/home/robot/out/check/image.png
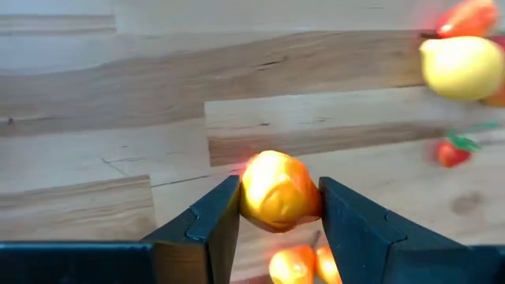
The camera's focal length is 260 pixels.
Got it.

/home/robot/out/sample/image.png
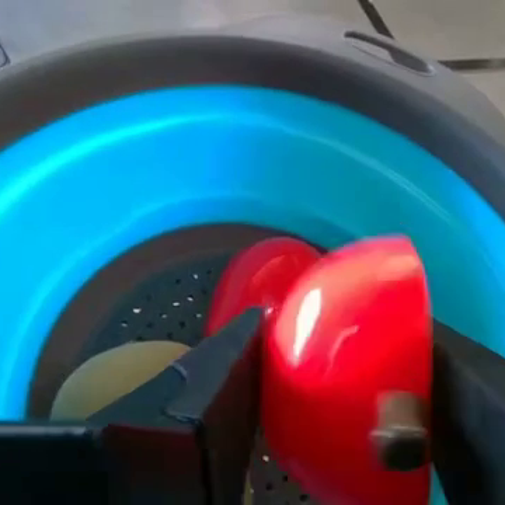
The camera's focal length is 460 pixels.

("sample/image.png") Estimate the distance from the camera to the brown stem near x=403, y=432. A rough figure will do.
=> It's 0.07 m away.
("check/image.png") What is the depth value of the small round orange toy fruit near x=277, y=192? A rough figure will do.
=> Around 0.08 m.
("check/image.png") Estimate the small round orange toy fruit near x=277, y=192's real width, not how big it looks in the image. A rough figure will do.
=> Looks like 0.03 m.
